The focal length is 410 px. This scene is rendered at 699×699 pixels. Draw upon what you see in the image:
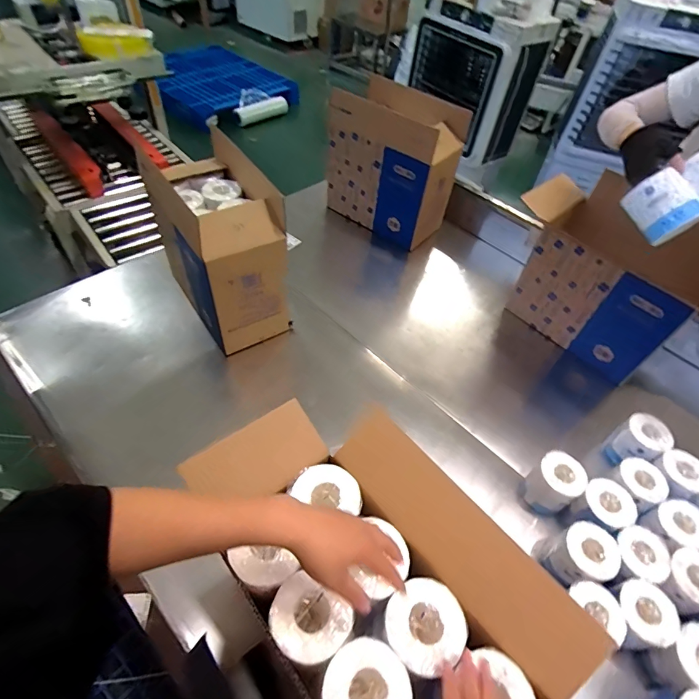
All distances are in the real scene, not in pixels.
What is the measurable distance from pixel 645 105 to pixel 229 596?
1.45 meters

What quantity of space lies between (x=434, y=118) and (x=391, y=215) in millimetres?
366

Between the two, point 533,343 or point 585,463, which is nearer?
point 585,463

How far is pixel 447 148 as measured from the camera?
1286mm

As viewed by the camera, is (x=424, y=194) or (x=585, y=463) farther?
(x=424, y=194)

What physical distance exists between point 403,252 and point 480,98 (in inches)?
60.08

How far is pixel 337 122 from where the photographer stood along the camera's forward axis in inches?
55.89

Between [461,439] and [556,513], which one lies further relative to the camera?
[461,439]

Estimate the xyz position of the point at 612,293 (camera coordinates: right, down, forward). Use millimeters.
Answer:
(689, -147, 1084)

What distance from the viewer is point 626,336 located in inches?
44.19

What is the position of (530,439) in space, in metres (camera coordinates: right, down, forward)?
(0.647, 0.323, 1.483)

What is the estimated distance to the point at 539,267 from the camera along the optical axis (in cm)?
120.5

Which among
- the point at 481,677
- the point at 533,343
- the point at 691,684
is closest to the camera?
the point at 481,677

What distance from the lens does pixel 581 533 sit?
81.5 centimetres

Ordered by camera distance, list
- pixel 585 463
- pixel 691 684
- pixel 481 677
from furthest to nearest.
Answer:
pixel 585 463, pixel 691 684, pixel 481 677

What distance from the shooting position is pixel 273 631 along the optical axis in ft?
1.59

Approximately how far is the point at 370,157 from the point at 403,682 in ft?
4.71

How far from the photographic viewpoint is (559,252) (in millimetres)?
1127

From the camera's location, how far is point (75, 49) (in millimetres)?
2049

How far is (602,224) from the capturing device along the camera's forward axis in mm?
1136

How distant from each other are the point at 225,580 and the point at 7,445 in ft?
5.75

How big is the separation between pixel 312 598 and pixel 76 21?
2819 millimetres

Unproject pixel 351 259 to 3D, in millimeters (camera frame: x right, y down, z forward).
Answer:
(6, -368, 1690)
